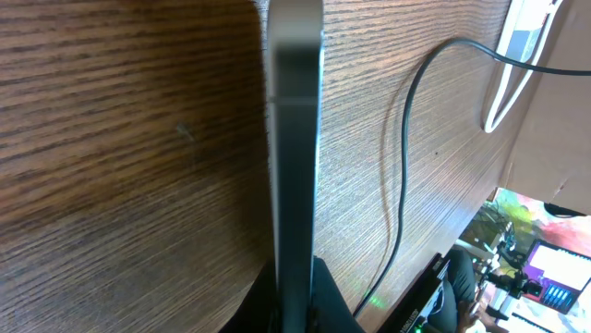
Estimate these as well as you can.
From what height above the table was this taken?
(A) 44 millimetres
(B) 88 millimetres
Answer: B
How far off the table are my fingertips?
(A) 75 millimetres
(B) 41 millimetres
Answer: B
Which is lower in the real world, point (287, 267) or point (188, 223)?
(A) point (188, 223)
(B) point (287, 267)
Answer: A
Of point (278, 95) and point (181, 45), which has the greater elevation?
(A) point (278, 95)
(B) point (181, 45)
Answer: A
